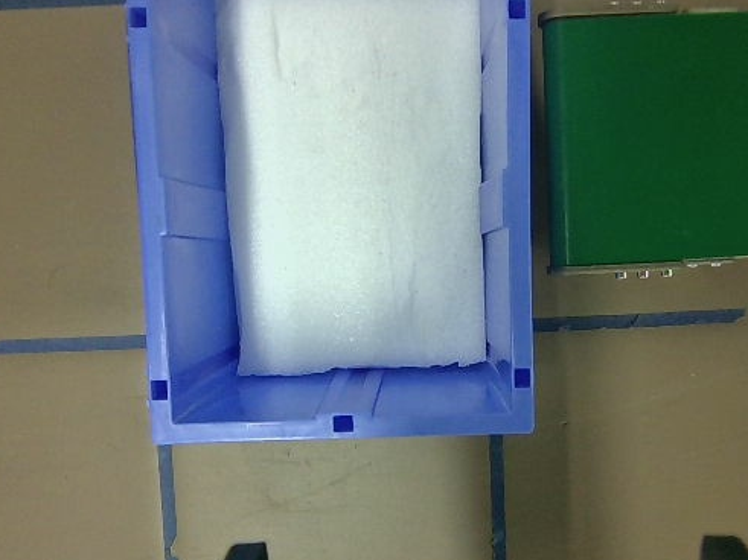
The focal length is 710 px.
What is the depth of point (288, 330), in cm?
47.3
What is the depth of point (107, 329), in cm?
50.5
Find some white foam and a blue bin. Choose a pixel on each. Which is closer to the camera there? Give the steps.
White foam: at (351, 75), depth: about 46.3 cm
Blue bin: at (201, 402), depth: about 40.7 cm
Compare the depths: 40.7 < 46.3
Closer to the camera: blue bin
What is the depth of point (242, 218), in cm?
46.7
